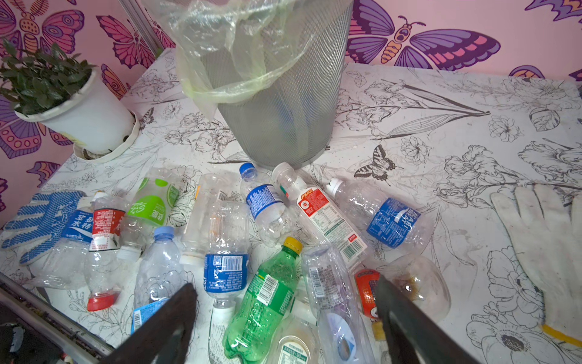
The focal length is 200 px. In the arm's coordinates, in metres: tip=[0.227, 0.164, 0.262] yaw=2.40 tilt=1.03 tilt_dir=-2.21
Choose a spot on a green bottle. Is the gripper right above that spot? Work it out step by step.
Green bottle: at (255, 321)
Where the gripper would land: (311, 308)
Gap right in the picture ≈ -0.074 m
Gap up in the picture ≈ -0.014 m
Picture right, in the arm's axes = (cos(yaw), sin(yaw)) = (cos(2.40), sin(2.40)) = (-0.737, 0.675)
Picture up, in the arm's axes = (-sin(yaw), cos(yaw)) = (-0.675, -0.737)
Move = gap right × picture right + gap up × picture up = -0.074 × (-0.737, 0.675) + (-0.014) × (-0.675, -0.737) = (0.064, -0.040) m
New position = tip + move = (0.227, 0.164) + (0.064, -0.040) = (0.291, 0.124) m
Length of the move = √(0.064² + (-0.040)²) = 0.075 m
Lined up (within 0.02 m)? 0.075 ≥ 0.02, so no
